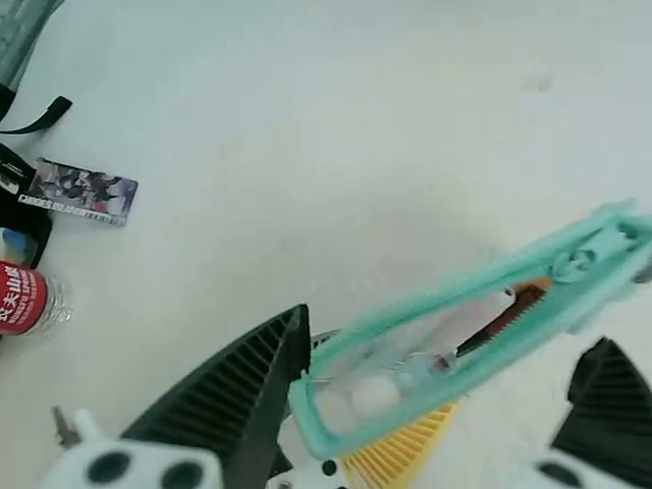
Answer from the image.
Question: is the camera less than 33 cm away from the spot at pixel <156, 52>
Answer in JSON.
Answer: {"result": false}

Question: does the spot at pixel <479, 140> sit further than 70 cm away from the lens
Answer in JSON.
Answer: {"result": false}

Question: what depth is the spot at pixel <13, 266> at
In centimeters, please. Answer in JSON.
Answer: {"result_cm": 42}

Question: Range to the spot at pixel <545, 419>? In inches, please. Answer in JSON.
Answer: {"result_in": 12}

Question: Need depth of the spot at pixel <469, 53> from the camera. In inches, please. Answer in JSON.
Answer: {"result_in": 15}

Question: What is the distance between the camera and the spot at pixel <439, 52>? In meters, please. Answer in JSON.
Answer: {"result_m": 0.40}

